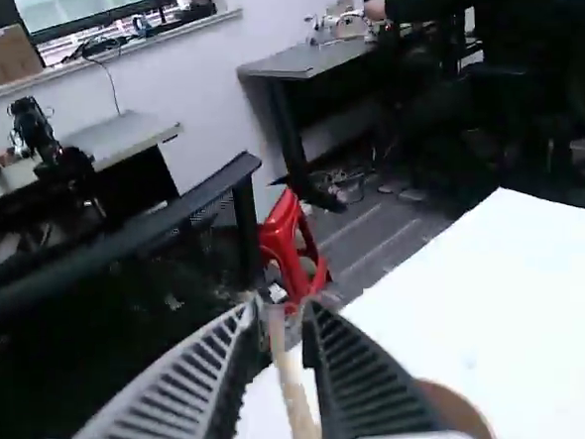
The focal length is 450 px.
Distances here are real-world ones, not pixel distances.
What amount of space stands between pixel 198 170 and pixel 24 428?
1879 millimetres

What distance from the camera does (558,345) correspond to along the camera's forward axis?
1.411ft

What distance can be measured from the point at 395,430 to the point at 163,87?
223.8 cm

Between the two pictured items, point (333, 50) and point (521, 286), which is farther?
point (333, 50)

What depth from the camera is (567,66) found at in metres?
1.43

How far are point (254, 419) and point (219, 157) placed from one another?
80.46 inches

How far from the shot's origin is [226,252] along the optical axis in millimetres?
610

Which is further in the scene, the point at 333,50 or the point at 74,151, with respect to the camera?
the point at 333,50

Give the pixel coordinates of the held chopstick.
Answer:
(291,384)

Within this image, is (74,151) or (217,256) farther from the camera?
(74,151)

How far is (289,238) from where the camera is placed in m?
1.49

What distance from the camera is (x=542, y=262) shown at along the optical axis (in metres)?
0.53

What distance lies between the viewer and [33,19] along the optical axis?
1.98 m

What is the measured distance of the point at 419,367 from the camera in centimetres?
44.8

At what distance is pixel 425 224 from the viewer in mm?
1980

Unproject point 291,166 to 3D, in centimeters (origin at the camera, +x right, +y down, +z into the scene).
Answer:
(-0.8, -28.5, 242.7)

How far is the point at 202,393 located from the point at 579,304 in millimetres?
491

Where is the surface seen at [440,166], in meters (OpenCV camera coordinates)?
(0.685, -0.243, 2.091)
